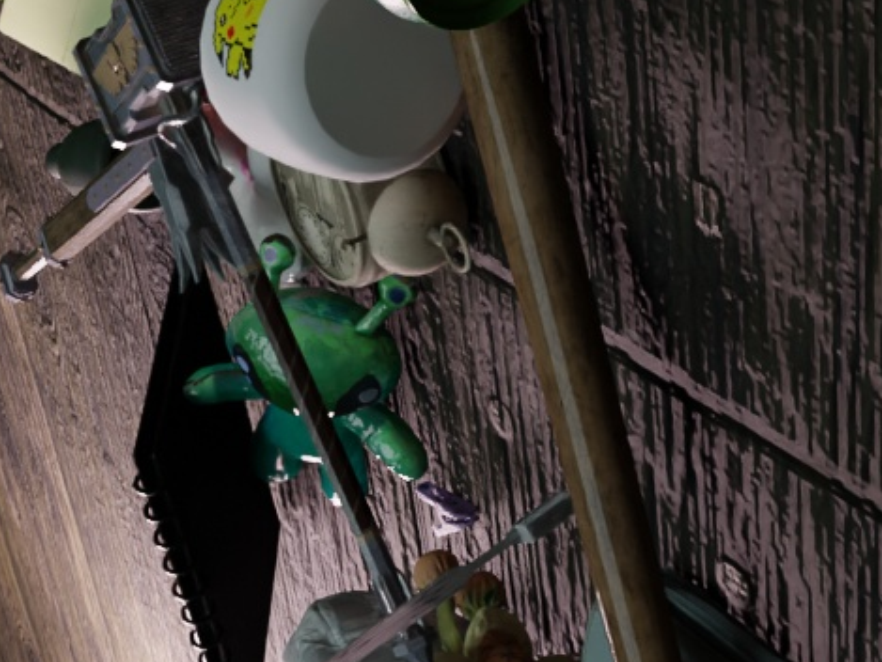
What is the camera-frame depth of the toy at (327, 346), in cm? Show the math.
Edges: (278, 236), (278, 478)
Physical span parallel to the image plane ≈ 12.1 cm
Apparent span = 478 − 236 = 242 px
Focal length ≈ 1730 px
Depth = focal length × physical span / apparent span = 1730 × 12.1 / 242 = 86.5 cm
